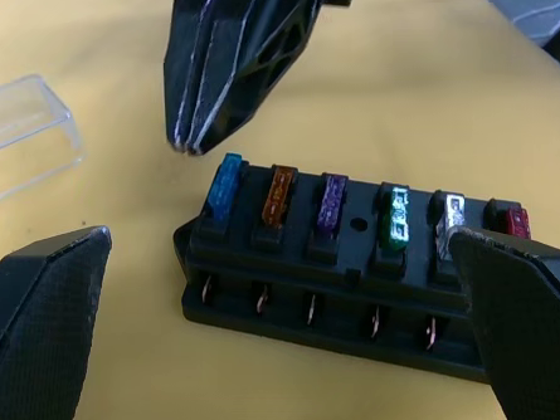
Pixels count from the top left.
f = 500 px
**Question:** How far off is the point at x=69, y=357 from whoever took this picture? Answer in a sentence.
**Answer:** The point at x=69, y=357 is at a depth of 0.077 metres.

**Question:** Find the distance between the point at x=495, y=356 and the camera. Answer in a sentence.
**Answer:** The distance between the lens and the point at x=495, y=356 is 0.089 metres.

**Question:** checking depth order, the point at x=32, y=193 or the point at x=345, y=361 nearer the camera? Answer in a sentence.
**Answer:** In the comparison between the point at x=32, y=193 and the point at x=345, y=361, the closer to the camera is the point at x=345, y=361.

